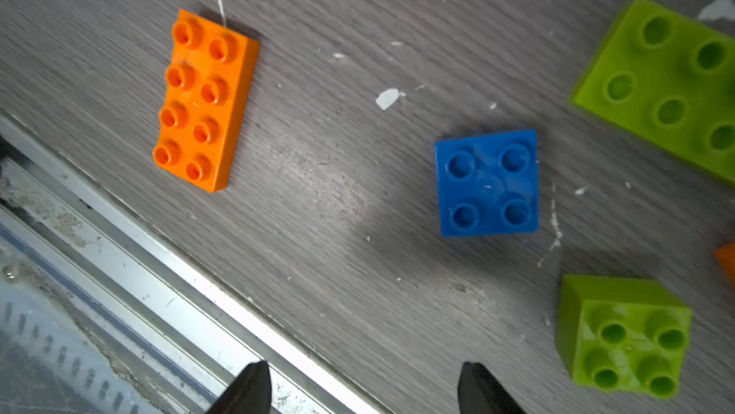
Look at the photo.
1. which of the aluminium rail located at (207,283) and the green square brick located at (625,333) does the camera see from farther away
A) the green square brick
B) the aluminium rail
B)
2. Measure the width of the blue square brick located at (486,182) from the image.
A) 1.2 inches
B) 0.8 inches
A)
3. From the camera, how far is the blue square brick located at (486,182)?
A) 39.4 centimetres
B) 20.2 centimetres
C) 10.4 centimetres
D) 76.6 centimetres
C)
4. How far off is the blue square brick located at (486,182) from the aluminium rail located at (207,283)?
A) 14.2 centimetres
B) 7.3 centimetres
A)
